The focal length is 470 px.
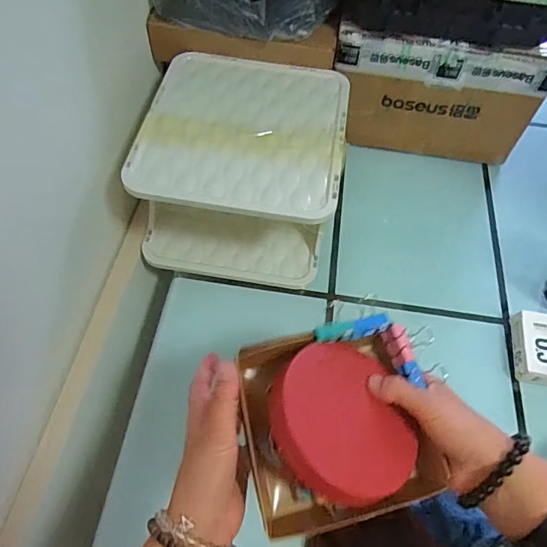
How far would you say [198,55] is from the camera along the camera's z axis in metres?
0.623

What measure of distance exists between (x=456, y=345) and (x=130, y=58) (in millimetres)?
571

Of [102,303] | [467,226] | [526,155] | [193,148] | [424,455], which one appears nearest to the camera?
[424,455]

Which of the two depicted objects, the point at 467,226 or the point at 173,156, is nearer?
the point at 173,156

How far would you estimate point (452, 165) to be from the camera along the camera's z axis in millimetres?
751

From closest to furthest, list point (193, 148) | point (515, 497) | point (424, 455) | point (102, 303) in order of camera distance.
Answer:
point (515, 497) → point (424, 455) → point (193, 148) → point (102, 303)

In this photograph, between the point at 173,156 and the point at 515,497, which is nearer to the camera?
the point at 515,497

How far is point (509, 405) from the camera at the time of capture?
550mm

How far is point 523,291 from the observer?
0.637m

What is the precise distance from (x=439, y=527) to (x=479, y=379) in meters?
0.191

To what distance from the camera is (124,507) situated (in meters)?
0.493

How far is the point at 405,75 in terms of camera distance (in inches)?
25.41

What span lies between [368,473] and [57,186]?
1.358 ft

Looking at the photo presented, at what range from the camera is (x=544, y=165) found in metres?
0.786

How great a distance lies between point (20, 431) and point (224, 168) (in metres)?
0.353

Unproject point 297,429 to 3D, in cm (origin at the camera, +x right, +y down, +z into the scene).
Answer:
(1.6, 10.7, 32.0)

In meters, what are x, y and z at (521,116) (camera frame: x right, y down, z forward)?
(0.353, -0.224, 0.663)

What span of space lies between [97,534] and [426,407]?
0.357m

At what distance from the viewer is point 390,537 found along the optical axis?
0.451 metres

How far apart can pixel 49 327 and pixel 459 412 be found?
41.7 cm

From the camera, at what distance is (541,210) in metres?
0.733

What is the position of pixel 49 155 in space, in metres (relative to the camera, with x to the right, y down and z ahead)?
(-0.233, -0.122, 0.482)

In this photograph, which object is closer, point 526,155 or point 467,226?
point 467,226
